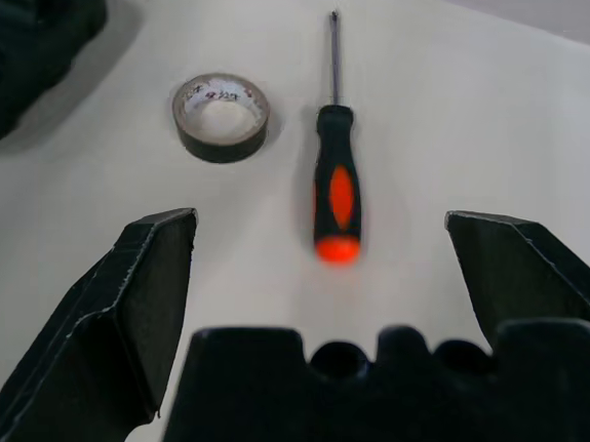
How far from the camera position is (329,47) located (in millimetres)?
282

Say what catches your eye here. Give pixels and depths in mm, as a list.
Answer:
- small grey tape roll [222,117]: 240 mm
- orange-black-handled screwdriver [338,185]: 214 mm

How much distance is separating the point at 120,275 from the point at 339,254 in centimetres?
14.5

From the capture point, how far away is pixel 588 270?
6.6 centimetres

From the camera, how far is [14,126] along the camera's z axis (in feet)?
0.708

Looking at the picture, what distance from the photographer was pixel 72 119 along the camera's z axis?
22.9 centimetres

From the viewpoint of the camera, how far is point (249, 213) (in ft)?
0.724

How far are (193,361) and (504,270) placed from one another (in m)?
0.061

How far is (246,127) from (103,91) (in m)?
0.089

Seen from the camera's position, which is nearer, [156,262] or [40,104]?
[156,262]

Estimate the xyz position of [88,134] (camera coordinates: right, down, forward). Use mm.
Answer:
(-116, -49, 227)

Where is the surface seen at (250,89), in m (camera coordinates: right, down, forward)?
(-0.026, -0.079, 0.243)

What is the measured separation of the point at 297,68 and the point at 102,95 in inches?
4.85

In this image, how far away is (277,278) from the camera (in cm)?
20.6

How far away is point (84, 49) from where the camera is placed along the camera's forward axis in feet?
0.821

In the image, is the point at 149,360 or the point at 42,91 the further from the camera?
the point at 42,91

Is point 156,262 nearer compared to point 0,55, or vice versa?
point 156,262

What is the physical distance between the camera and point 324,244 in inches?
7.89
